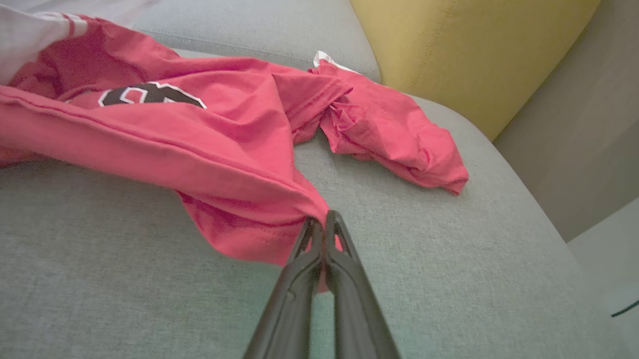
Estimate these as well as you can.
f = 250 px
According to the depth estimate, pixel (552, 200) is 53.3 centimetres from the camera.
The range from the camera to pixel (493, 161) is 35.9 centimetres.
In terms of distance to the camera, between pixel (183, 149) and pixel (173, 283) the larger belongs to pixel (173, 283).
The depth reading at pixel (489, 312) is 18.5 centimetres.
